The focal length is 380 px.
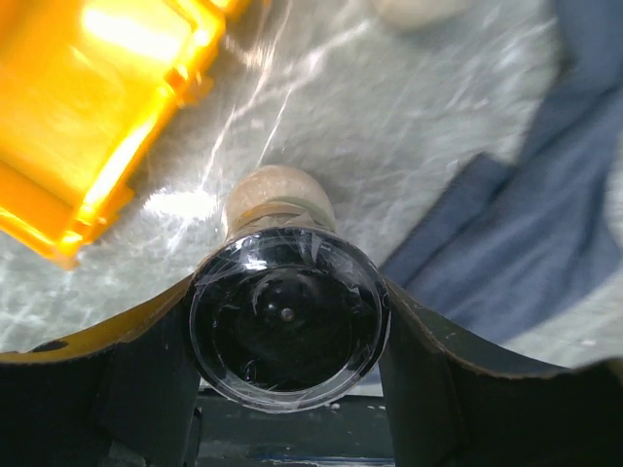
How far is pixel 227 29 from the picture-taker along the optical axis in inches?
9.32

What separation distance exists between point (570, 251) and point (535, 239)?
0.134 ft

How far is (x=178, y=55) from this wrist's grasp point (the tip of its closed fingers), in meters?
0.115

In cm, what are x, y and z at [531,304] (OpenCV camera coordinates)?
(18.3, 5.7, 31.4)

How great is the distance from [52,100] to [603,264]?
41.8 centimetres

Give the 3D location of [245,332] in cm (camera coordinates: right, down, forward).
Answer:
(-1.9, 2.8, 11.3)

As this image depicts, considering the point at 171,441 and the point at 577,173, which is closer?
the point at 171,441

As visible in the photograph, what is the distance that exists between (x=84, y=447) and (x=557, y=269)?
1.104 ft

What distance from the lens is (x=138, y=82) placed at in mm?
239

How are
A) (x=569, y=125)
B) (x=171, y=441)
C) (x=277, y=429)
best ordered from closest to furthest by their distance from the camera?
(x=171, y=441) → (x=569, y=125) → (x=277, y=429)

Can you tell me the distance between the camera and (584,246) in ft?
0.975

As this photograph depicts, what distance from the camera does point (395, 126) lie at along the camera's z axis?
0.874 feet

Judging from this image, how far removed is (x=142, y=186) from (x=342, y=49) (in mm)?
163

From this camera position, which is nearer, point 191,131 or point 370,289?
point 370,289

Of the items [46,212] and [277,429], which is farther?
[277,429]

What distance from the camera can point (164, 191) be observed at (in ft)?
0.867

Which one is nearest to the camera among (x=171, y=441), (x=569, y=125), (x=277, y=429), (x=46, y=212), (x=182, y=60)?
(x=171, y=441)

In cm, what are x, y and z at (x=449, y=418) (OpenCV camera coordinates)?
(2.4, 3.2, 6.6)

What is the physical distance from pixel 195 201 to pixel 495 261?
8.91 inches

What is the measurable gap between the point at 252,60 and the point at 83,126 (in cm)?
11.7

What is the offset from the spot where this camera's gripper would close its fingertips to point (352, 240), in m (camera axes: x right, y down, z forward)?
(0.038, -0.014, 0.141)

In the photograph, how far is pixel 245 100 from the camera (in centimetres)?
25.1

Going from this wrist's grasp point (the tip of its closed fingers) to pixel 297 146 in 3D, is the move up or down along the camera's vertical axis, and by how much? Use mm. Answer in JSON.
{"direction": "up", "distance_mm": 80}

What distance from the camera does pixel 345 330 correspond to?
11.4 cm

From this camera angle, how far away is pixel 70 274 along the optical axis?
0.276 metres

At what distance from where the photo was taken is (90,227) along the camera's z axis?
7.52 inches

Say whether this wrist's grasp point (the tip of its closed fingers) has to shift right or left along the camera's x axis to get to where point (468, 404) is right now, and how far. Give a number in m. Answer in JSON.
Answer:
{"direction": "right", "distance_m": 0.030}
